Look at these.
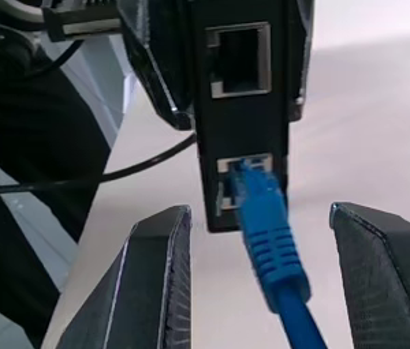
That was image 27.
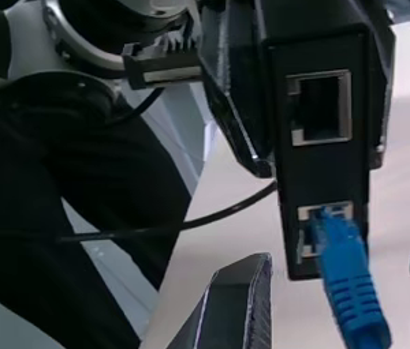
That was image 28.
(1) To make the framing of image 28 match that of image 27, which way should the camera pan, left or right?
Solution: Right.
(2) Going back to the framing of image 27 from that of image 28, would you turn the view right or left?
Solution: Right.
